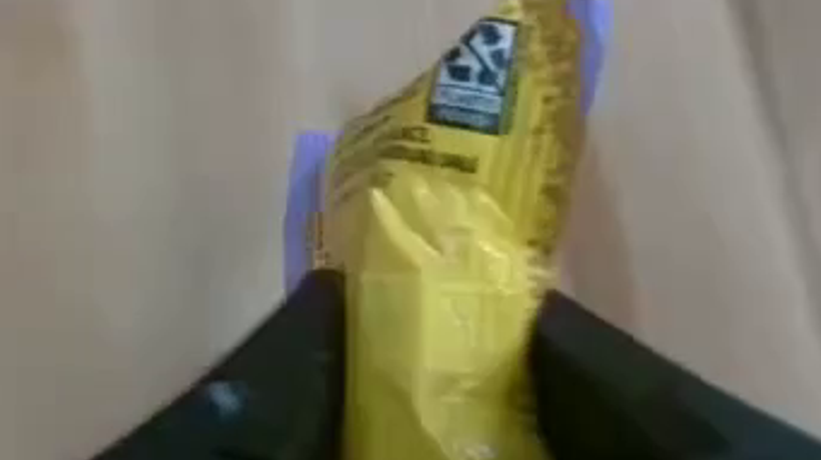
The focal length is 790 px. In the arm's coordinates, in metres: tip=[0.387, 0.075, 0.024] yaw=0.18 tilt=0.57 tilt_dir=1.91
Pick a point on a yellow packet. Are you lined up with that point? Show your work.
Yellow packet: at (441, 186)
Spot straight below the gripper: (433, 311)
Gap right in the image ≈ 0.001 m
Gap up in the image ≈ 0.013 m
Image right, in the arm's axes = (cos(yaw), sin(yaw)) = (cos(0.18), sin(0.18)) = (0.984, 0.179)
Image up, in the arm's axes = (-sin(yaw), cos(yaw)) = (-0.179, 0.984)
Move = gap right × image right + gap up × image up = 0.001 × (0.984, 0.179) + 0.013 × (-0.179, 0.984) = (-0.001, 0.013) m
New position = tip + move = (0.387, 0.075) + (-0.001, 0.013) = (0.386, 0.088) m
Distance to move = √((-0.001)² + 0.013²) = 0.013 m
Lined up (within 0.02 m)? 0.013 < 0.02, so yes
